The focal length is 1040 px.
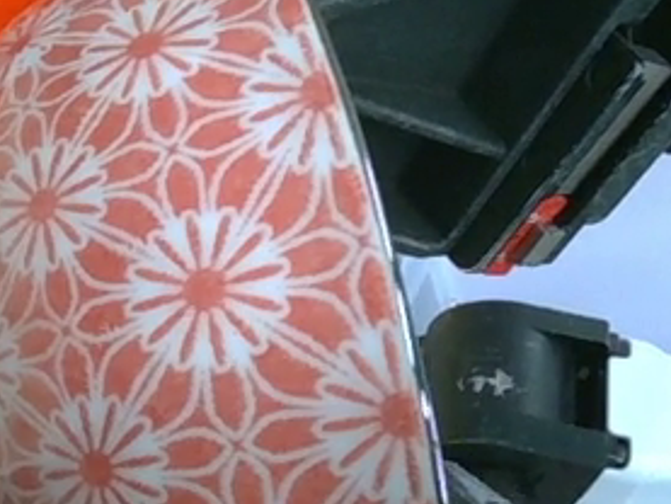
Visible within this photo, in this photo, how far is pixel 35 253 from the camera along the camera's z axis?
0.09 m

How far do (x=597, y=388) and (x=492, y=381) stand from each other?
0.04 m

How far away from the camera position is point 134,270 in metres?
0.09

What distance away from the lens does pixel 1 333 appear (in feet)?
0.31

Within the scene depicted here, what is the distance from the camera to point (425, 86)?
183 millimetres

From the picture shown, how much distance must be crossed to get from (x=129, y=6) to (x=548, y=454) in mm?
316

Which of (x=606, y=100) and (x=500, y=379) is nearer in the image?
(x=606, y=100)

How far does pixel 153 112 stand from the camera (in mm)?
95

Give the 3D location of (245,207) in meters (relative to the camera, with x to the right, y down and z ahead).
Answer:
(-0.008, -0.004, 0.091)

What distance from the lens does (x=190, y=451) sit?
0.09 meters

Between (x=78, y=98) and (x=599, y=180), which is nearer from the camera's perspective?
(x=78, y=98)

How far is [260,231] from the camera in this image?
0.09 m

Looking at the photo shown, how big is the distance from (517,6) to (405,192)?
3.9cm

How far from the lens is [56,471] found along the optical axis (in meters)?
0.09

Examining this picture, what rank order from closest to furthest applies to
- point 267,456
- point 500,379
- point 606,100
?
point 267,456 < point 606,100 < point 500,379

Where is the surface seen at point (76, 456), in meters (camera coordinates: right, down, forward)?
(-0.024, 0.019, 0.093)

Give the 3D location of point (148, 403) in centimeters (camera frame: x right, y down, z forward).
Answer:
(-1.6, 1.3, 9.0)

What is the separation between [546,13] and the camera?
0.587 ft

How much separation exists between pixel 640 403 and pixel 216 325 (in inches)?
13.77

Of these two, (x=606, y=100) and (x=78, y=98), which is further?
(x=606, y=100)

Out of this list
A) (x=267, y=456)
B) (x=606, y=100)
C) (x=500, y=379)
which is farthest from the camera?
(x=500, y=379)

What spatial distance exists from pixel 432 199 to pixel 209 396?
0.12 m
